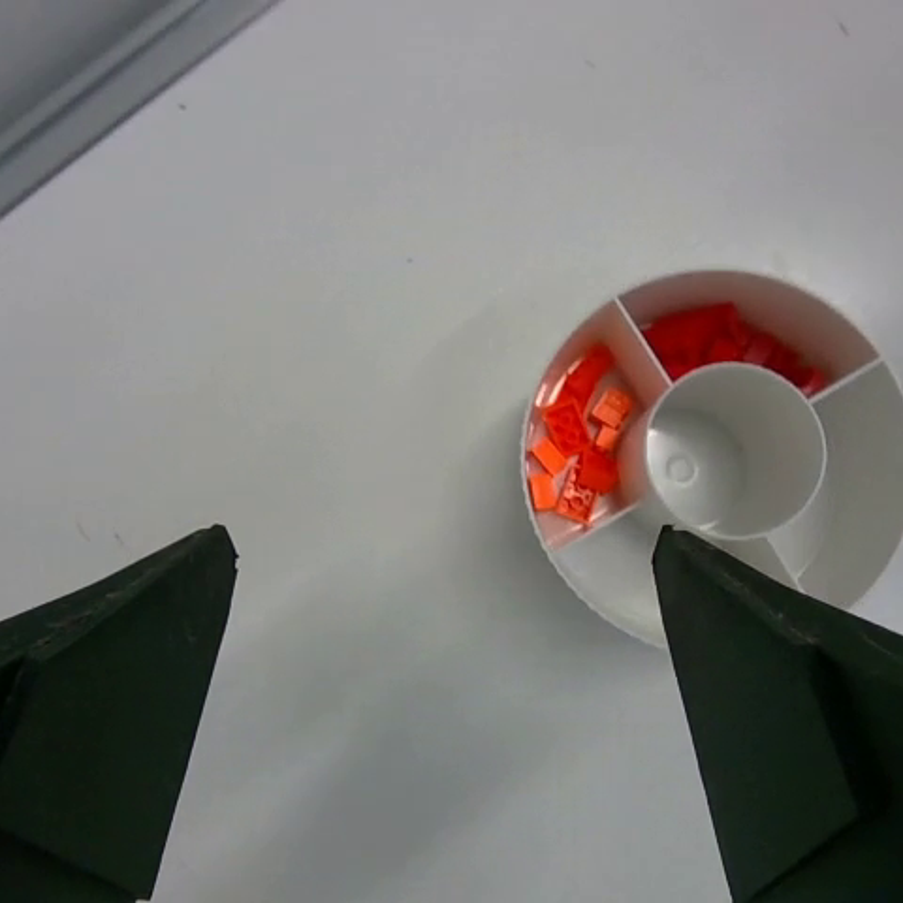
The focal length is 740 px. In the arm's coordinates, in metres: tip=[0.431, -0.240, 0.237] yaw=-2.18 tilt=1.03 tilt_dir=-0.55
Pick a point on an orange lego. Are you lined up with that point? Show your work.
Orange lego: at (548, 456)
Where the gripper would land, going straight down: (502, 559)
Offset right in the image: about 0.023 m
Offset up in the image: about 0.045 m
Image right, in the arm's axes = (cos(yaw), sin(yaw)) = (cos(-2.18), sin(-2.18)) = (-0.572, -0.820)
Image up, in the arm's axes = (-sin(yaw), cos(yaw)) = (0.820, -0.572)
Move = offset right * image right + offset up * image up = 0.023 * (-0.572, -0.820) + 0.045 * (0.820, -0.572) = (0.024, -0.045) m
Target = tip + move = (0.431, -0.240) + (0.024, -0.045) = (0.455, -0.285) m
Length of the move = sqrt(0.024^2 + (-0.045)^2) = 0.051 m
Lined up (within 0.02 m)? 0.051 >= 0.02, so no
